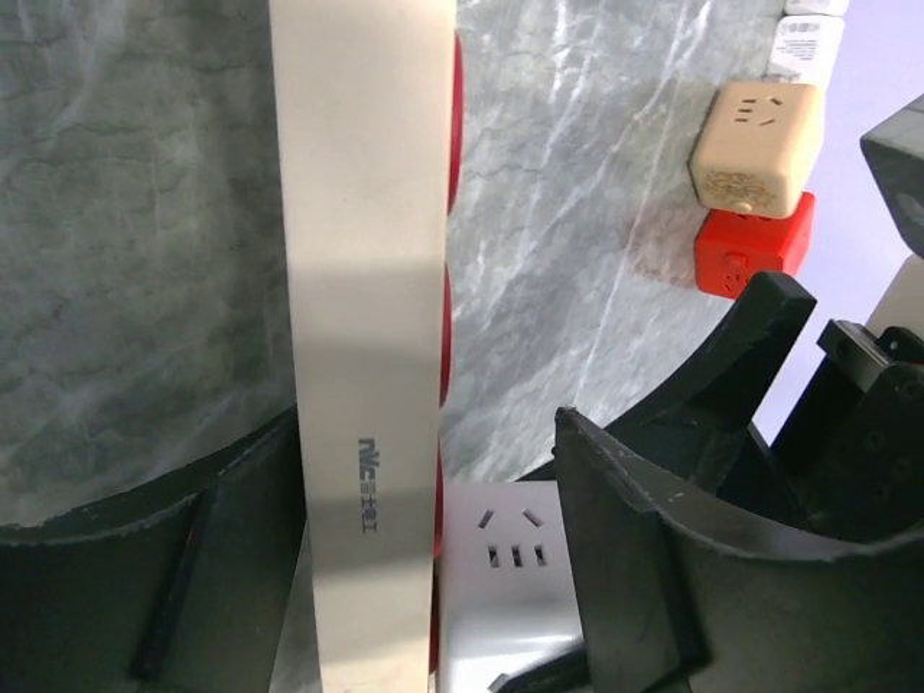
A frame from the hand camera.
Q: Does `assert z(the beige block at x=758, y=145) >= z(the beige power strip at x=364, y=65)` pass, with z the distance along the camera's optical axis?
A: yes
Q: Going by the picture, should the red cube socket be shifted left or right to make it more off-centre?
A: right
Q: If the photo were rotated 90 degrees counterclockwise, would the red cube socket appear below or above the beige power strip?
A: above
Q: Which side of the beige power strip, left or right from the camera's view, can a gripper come in from sideways with no risk of bumping the beige block at x=758, y=145?
A: left
Q: Of the statements the beige block at x=758, y=145 is nearer or the beige power strip is nearer, regarding closeness to the lens, which one is an error?
A: the beige block is nearer
